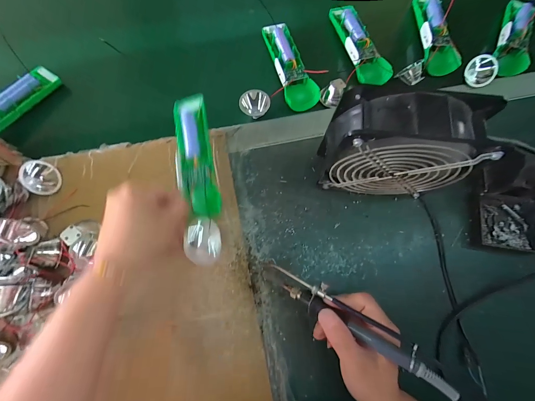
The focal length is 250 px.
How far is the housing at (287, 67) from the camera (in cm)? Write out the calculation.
Edge pixels: (277, 24), (307, 110)
Physical size ≈ 14.2 cm
Apparent size = √((307 - 277)² + (110 - 24)²) = 91 px
Depth = focal length · physical size / apparent size = 250 · 14.2 / 91 = 39.0 cm
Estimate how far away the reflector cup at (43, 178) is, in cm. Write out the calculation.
Edge pixels: (17, 178), (62, 178)
Physical size ≈ 5.9 cm
Apparent size = 62 - 17 = 45 px
Depth = focal length · physical size / apparent size = 250 · 5.9 / 45 = 32.8 cm
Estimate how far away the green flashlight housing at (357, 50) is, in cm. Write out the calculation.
Edge pixels: (344, 6), (380, 85)
Physical size ≈ 13.7 cm
Apparent size = √((380 - 344)² + (85 - 6)²) = 87 px
Depth = focal length · physical size / apparent size = 250 · 13.7 / 87 = 39.4 cm
